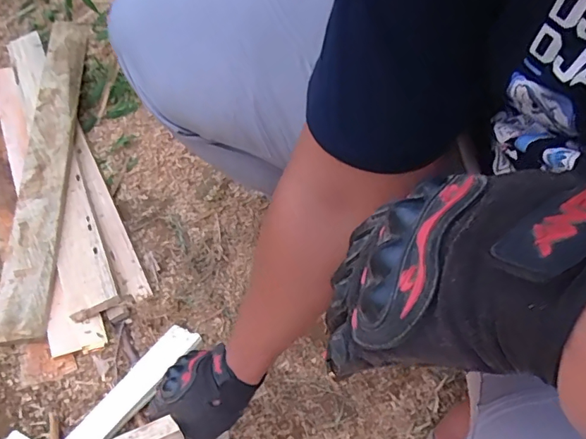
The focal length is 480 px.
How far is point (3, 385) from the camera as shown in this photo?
688mm

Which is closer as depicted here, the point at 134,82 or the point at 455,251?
the point at 455,251

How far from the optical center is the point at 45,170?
0.957 metres

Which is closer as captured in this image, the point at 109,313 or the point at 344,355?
the point at 344,355

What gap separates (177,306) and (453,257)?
654 mm

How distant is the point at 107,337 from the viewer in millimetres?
768

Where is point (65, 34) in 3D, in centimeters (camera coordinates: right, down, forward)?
(-59.8, -47.7, 126.0)

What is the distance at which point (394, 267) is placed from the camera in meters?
0.206

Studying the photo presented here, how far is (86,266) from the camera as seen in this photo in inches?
31.56

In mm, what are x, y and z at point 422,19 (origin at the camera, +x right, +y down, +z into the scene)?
(76, -119, 316)

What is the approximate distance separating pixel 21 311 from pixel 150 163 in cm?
39.0

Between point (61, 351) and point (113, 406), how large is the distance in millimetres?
152

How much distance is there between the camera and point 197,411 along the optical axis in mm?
517

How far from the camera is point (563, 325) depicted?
0.146 meters

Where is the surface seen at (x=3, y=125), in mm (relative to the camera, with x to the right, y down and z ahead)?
(-680, -219, 1092)

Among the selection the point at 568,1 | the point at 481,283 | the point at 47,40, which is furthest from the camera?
the point at 47,40

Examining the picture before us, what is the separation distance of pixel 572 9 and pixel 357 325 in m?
0.160

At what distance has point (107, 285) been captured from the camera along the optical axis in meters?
0.778

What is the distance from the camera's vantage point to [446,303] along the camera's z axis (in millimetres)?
179

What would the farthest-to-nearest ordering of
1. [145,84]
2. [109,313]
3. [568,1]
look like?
[109,313]
[145,84]
[568,1]

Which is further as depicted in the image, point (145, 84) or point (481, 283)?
point (145, 84)

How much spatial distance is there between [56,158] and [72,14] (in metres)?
0.577

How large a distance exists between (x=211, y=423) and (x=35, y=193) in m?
0.647
